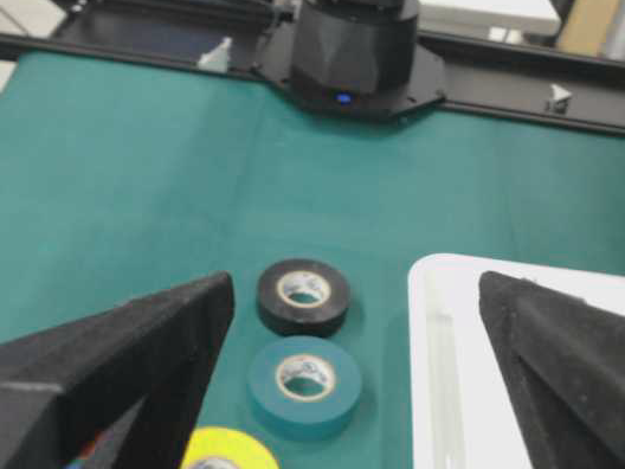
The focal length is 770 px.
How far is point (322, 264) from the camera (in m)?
0.550
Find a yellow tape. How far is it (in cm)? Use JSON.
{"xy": [225, 455], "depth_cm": 42.1}
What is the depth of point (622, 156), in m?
0.790
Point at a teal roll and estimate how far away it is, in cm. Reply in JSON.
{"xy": [303, 380], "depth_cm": 49.1}
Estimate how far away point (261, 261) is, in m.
0.571
